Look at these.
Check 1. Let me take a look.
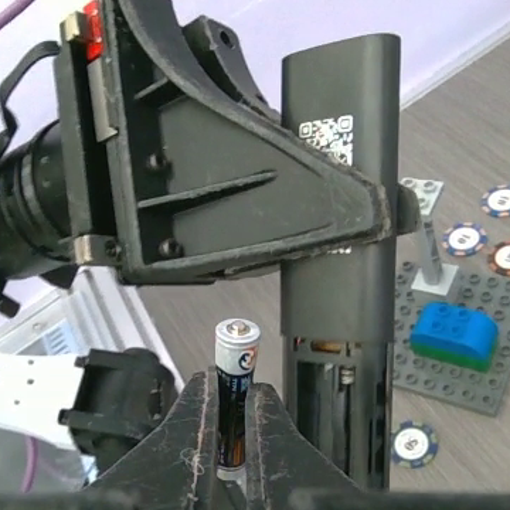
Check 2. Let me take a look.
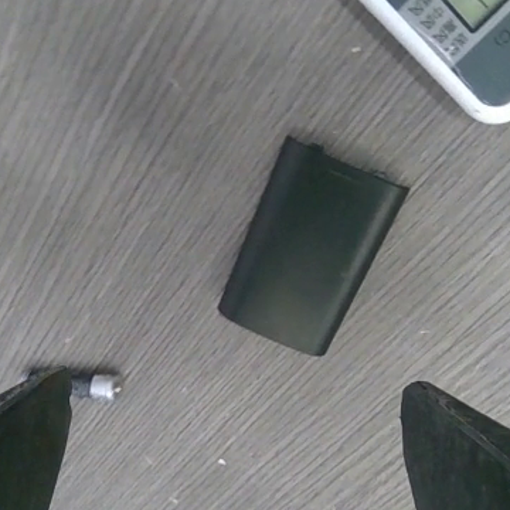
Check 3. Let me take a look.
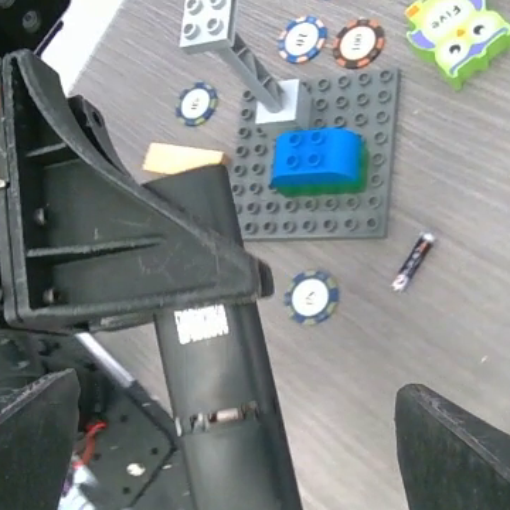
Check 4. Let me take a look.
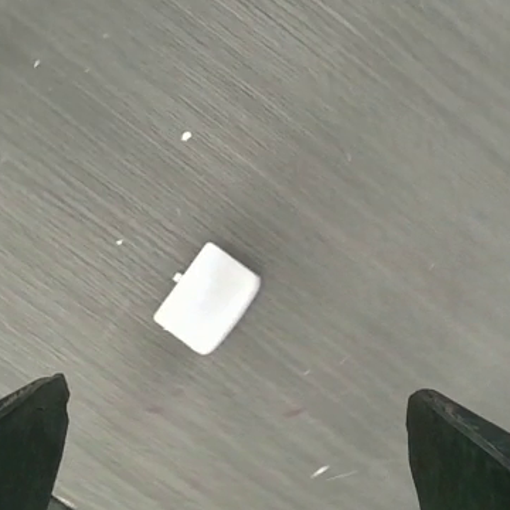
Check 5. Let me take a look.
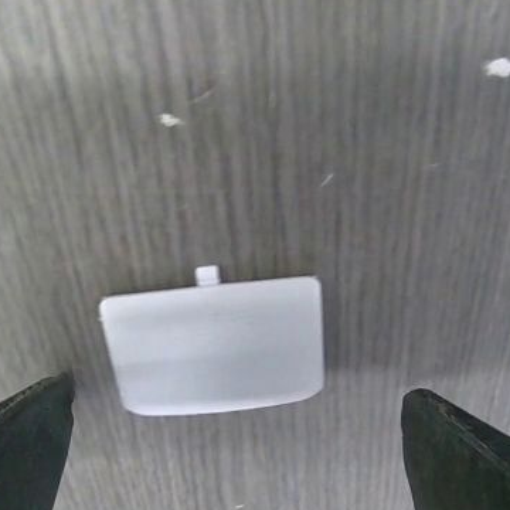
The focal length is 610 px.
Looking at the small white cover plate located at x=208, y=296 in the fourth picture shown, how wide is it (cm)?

4.0 centimetres

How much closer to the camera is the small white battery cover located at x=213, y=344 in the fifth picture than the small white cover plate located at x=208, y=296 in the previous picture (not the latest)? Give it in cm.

16.4 centimetres

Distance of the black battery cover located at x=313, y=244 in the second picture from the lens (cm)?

18.7 centimetres

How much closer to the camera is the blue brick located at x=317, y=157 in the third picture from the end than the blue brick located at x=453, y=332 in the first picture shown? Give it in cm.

7.5 centimetres

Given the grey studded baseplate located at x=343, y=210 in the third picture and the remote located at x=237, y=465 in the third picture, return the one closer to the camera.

the remote

